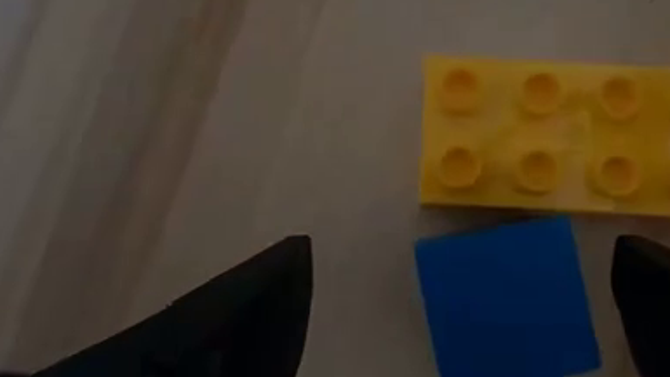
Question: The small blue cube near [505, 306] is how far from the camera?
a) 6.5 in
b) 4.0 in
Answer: b

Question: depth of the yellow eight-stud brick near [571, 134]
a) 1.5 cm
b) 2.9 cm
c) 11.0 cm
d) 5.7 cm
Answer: c

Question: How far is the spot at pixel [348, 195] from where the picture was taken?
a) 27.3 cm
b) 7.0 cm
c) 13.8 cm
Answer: c

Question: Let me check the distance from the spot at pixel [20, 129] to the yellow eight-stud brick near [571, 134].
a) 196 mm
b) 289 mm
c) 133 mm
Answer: c

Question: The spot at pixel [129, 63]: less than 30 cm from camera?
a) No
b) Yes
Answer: b

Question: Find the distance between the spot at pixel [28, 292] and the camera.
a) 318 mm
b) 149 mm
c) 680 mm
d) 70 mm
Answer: b

